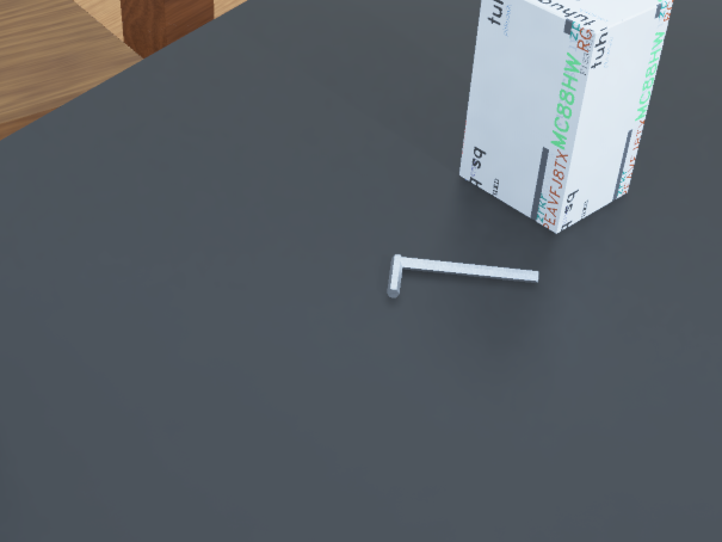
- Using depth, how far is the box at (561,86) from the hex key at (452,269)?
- 11 centimeters
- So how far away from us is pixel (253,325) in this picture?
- 58 centimeters
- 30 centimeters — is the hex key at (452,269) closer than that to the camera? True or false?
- False
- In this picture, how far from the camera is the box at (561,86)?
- 61 centimeters
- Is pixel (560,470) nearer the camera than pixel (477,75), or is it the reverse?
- Pixel (560,470)
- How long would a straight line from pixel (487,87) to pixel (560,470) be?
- 24 centimeters
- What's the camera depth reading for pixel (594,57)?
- 59 centimeters
